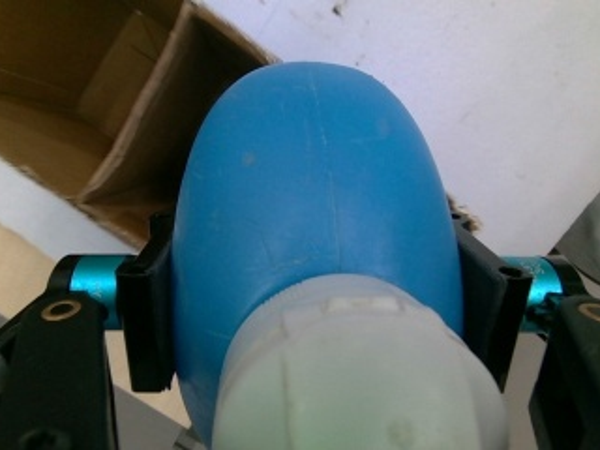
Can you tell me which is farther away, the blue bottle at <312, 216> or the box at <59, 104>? The box is further.
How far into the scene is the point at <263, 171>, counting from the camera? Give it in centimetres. The camera is 8.1 centimetres from the point at <263, 171>.
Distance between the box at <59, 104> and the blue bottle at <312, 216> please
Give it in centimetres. Close to 29.7 centimetres.
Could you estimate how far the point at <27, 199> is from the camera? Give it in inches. Roughly 13.6 inches.
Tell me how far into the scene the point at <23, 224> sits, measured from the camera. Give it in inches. Approximately 13.8 inches.
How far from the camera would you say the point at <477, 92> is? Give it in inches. The point at <477, 92> sits about 13.0 inches away.
